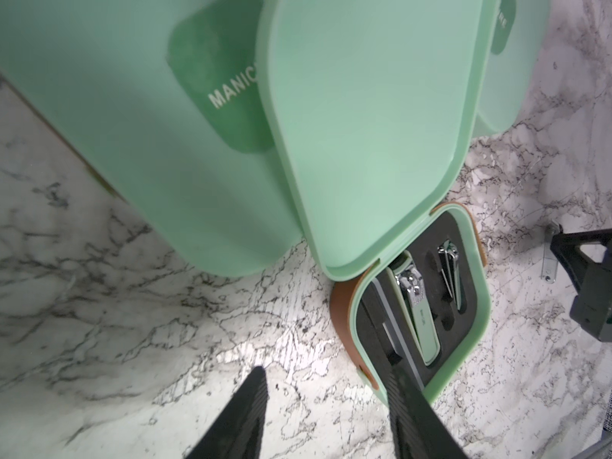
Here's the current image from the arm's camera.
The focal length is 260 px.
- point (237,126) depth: 3 inches
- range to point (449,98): 4 inches
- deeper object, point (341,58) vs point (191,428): Point (191,428)
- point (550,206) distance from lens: 9 inches
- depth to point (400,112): 4 inches
